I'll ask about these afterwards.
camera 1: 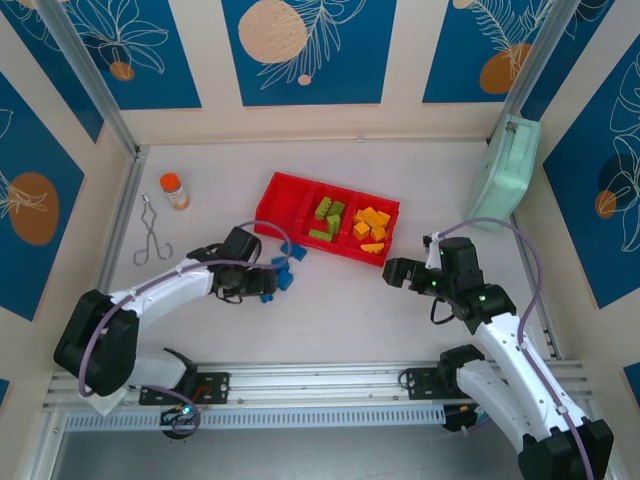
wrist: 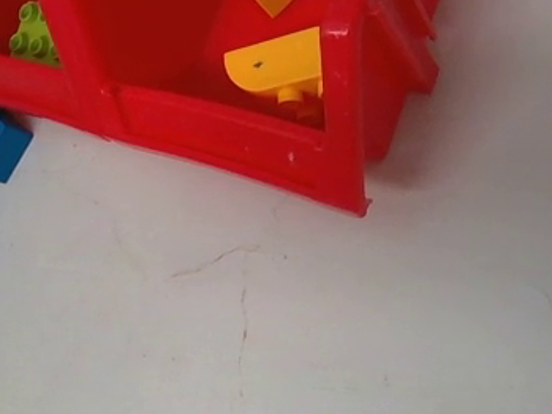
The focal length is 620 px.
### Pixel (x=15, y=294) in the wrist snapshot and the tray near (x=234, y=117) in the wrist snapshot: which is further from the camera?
Pixel (x=15, y=294) in the wrist snapshot, by depth.

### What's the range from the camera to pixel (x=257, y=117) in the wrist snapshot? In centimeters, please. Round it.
Its depth is about 21 cm.

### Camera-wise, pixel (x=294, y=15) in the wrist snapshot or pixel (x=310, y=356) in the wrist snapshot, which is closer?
pixel (x=310, y=356) in the wrist snapshot

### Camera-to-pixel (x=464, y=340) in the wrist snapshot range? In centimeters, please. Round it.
The depth is 21 cm.

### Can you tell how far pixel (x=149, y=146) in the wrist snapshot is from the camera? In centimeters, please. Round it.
It's about 25 cm away.

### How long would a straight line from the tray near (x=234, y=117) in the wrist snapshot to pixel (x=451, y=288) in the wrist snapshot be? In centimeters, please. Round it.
It's about 9 cm.

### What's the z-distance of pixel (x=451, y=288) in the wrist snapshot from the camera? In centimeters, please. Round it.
Estimated at 21 cm.

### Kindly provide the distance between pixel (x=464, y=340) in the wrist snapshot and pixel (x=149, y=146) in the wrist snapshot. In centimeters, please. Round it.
About 14 cm apart.

